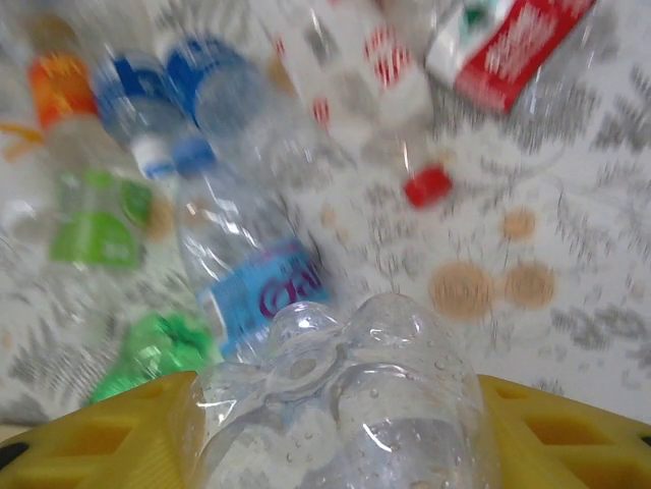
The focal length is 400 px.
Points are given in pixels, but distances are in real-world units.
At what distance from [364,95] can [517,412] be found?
243mm

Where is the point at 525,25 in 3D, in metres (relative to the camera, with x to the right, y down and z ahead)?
(0.115, -0.127, 0.229)

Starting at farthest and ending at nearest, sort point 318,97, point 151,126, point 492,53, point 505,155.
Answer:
point 151,126 → point 318,97 → point 505,155 → point 492,53

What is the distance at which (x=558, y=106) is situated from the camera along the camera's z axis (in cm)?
25.3

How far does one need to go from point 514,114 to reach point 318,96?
0.133 meters

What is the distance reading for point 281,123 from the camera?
320mm

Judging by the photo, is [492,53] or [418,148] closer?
[492,53]

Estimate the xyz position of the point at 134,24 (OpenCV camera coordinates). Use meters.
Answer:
(-0.194, -0.219, 0.393)

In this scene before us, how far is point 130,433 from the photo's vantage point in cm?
6.6

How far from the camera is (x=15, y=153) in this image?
332 millimetres

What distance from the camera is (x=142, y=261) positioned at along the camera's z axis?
349 millimetres

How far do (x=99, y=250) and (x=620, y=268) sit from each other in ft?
1.169

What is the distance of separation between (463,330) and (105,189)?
28.5 cm

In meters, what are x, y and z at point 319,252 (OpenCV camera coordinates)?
(-0.006, 0.006, 0.295)

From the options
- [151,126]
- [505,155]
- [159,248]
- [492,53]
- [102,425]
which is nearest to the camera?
[102,425]

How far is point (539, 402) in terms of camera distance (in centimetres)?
7.4

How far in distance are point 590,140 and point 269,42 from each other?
0.256 metres

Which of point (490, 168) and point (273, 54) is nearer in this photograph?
point (490, 168)

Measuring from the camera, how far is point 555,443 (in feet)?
0.214

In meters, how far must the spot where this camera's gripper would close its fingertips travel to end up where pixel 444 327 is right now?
0.182

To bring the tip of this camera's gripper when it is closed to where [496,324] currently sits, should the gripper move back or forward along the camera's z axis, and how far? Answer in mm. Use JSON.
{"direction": "forward", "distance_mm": 155}

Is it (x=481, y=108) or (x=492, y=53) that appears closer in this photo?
(x=492, y=53)

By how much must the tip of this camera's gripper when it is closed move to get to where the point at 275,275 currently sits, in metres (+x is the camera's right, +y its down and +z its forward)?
(-0.035, -0.016, 0.158)

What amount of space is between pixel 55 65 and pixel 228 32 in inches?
6.02

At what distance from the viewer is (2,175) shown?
325 millimetres

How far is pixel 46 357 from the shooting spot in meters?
0.373

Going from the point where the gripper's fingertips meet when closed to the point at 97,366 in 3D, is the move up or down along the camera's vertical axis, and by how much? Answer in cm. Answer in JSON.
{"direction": "down", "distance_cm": 7.3}
